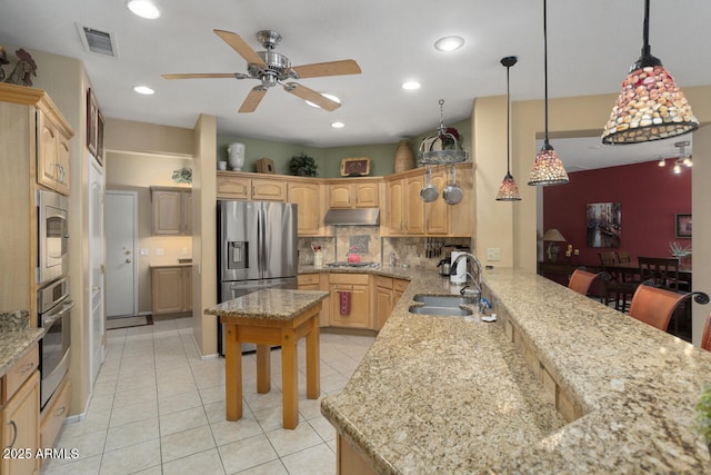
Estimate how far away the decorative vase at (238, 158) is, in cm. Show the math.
Endpoints: (240, 142), (235, 170)
Physical size ≈ 34.8 cm
Apparent size = √((240 − 235)² + (170 − 142)²) = 28 px
Focal length ≈ 360 px
Depth = focal length × physical size / apparent size = 360 × 34.8 / 28 = 447.4 cm
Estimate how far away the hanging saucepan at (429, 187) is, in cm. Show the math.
Endpoints: (426, 167), (436, 200)
Physical size ≈ 36.4 cm
Apparent size = √((436 − 426)² + (200 − 167)²) = 34 px
Depth = focal length × physical size / apparent size = 360 × 36.4 / 34 = 385.4 cm
